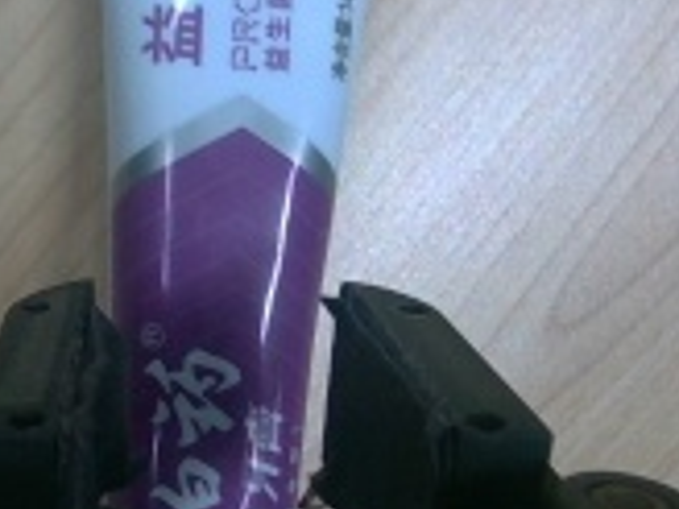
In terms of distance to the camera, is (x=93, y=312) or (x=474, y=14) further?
(x=474, y=14)

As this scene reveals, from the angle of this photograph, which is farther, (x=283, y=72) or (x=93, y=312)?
(x=283, y=72)

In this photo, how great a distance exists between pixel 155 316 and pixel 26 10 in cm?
5.2

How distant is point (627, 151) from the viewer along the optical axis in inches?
6.40

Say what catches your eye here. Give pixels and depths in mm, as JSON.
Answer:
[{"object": "toothpaste tube", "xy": [209, 349], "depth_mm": 122}]

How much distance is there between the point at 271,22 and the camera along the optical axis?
12.6 centimetres

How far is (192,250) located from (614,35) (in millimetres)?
80

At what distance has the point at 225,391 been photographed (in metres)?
0.121

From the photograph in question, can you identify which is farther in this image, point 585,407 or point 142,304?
point 585,407

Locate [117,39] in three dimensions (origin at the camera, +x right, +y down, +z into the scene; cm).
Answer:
(-3.1, -3.0, 12.4)

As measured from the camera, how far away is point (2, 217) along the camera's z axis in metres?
0.133

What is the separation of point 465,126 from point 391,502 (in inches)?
3.20

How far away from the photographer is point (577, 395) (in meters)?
0.164

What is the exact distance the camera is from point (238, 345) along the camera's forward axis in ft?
0.406

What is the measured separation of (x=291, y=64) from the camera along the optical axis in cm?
12.7

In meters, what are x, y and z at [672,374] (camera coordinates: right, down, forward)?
(0.055, 0.021, 0.169)

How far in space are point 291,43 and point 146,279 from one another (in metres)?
0.038

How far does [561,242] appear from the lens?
16.1cm
